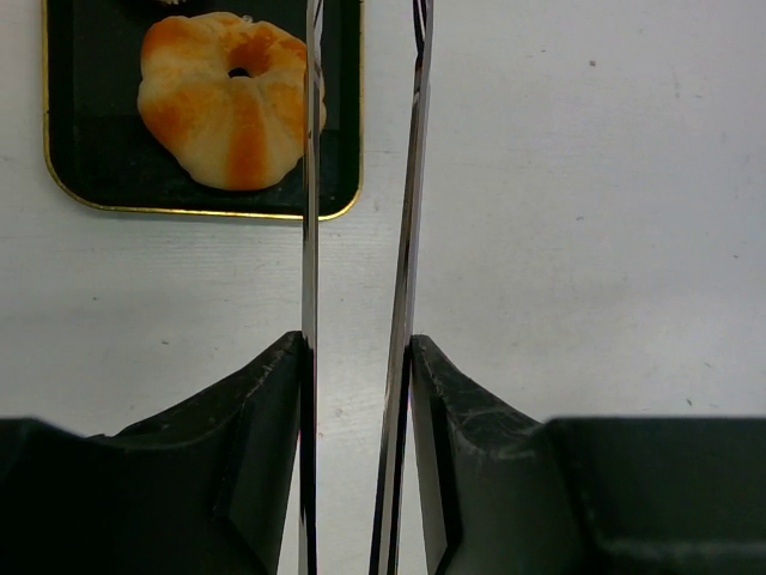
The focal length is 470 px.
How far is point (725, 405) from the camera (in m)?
0.50
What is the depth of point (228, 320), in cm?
30.8
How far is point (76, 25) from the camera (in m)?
0.27
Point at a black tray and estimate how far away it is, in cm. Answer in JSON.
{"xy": [104, 158], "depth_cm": 27.7}
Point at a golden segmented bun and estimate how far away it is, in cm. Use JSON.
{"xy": [232, 131], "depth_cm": 25.5}
